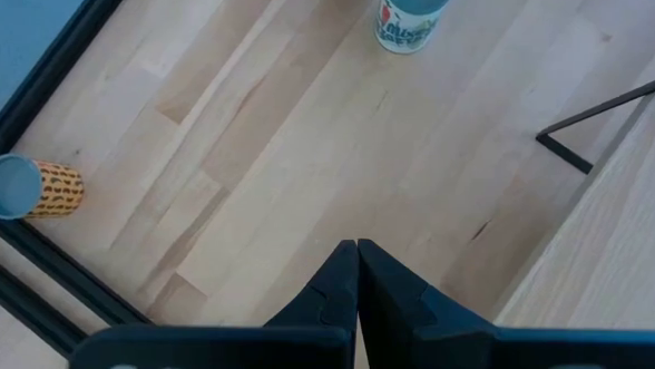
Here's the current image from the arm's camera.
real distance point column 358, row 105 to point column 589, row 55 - 258 millimeters.
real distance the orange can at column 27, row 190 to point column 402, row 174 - 379 millimeters.
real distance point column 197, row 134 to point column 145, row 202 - 96 millimeters.
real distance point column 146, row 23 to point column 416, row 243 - 394 millimeters.
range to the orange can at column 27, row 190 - 343 millimeters.
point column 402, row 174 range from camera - 392 millimeters.
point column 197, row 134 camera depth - 401 millimeters.
